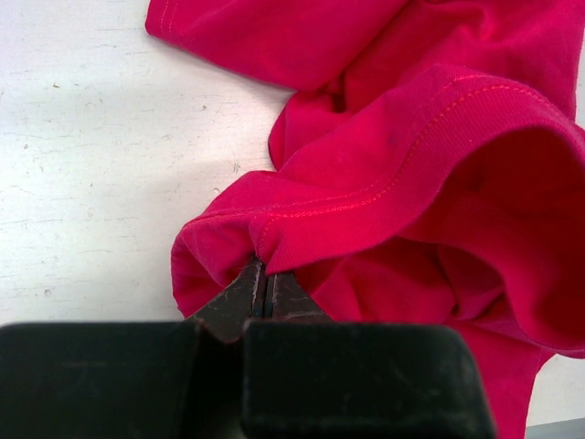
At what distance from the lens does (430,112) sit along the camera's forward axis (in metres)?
0.112

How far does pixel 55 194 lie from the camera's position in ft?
0.747

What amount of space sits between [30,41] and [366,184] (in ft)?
0.795

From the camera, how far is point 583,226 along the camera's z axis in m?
0.134

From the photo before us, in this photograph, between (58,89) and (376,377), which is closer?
(376,377)

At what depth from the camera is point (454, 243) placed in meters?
0.159

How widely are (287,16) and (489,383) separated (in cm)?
26.5

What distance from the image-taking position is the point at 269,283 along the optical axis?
11.2 centimetres

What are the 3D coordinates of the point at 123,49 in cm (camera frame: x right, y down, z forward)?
(-10.7, -11.5, 23.5)

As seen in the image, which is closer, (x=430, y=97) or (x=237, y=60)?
(x=430, y=97)

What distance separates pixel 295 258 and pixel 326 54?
134 mm

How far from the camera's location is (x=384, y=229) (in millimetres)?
114

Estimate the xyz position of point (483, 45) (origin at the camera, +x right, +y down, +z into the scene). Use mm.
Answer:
(90, -80, 161)

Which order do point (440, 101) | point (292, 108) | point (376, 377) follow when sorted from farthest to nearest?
point (292, 108)
point (440, 101)
point (376, 377)

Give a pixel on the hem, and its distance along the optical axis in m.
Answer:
[265, 247], 0.122 m

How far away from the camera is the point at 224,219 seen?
5.33 inches

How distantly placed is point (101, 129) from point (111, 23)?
0.071 metres

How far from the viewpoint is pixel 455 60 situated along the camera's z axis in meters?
0.165
